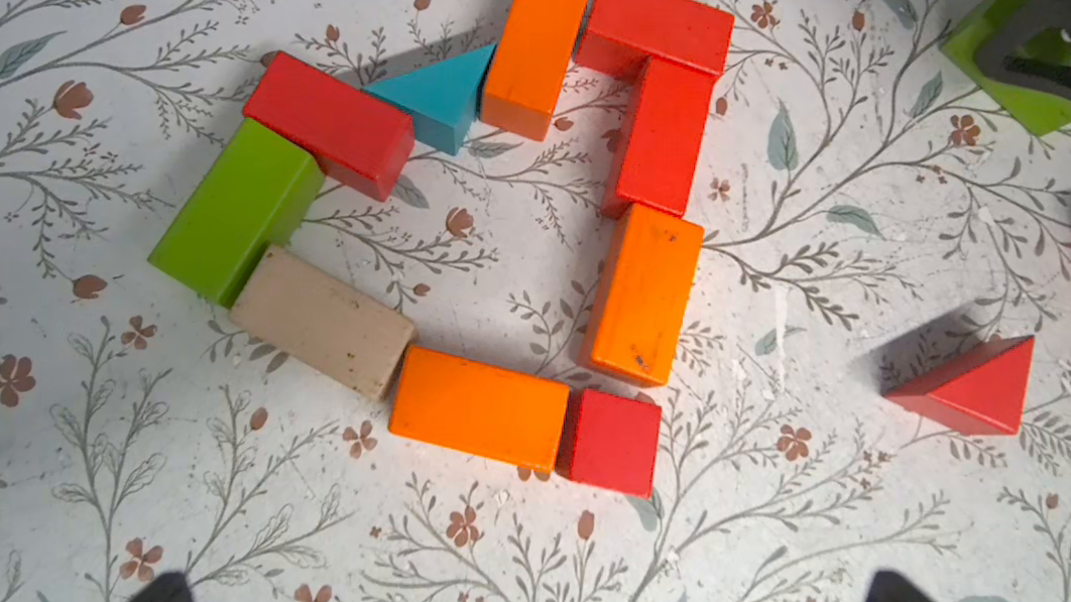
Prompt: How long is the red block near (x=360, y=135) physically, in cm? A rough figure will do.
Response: 6 centimetres

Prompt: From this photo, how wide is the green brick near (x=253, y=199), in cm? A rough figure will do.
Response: 3 centimetres

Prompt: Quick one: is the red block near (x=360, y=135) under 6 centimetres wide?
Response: yep

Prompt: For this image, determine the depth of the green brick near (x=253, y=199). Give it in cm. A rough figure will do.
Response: 25 centimetres

